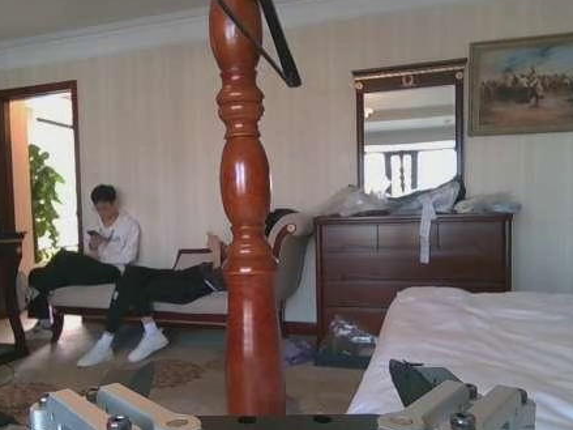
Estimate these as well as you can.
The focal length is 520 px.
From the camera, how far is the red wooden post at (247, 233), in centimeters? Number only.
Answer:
78.9
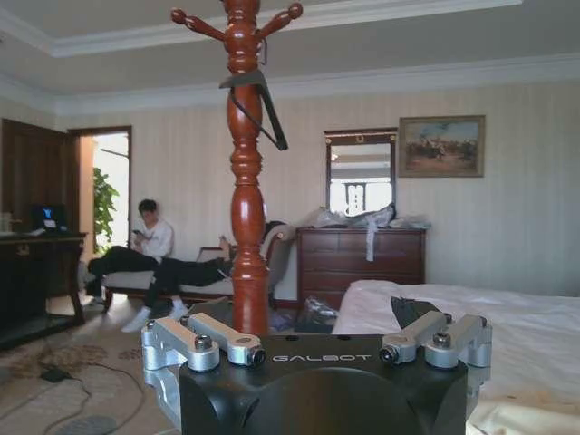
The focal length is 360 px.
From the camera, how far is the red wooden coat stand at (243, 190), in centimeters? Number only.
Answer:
78.5
